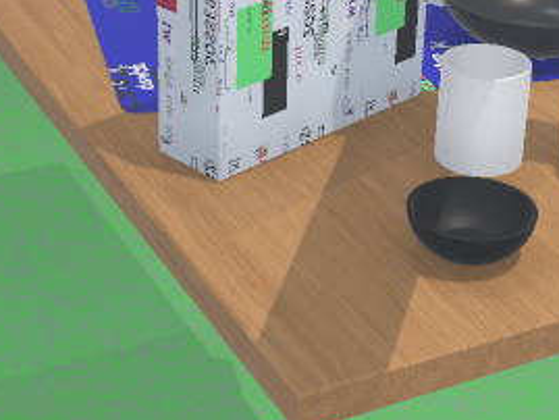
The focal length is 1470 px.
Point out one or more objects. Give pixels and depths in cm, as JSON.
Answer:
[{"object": "mug", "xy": [483, 109], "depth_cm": 103.3}, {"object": "bowl", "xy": [530, 3], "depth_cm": 132.3}]

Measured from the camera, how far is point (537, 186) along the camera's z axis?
3.443ft

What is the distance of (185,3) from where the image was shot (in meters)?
1.00

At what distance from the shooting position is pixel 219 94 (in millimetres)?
1007

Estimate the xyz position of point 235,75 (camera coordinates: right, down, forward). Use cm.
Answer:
(-3.0, -9.2, 101.2)

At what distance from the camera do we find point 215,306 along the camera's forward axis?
925mm

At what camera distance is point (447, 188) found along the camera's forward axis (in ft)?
3.25

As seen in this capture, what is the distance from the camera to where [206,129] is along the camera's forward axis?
103.1 cm

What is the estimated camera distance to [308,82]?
107.0 centimetres

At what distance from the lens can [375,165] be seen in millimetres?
1072
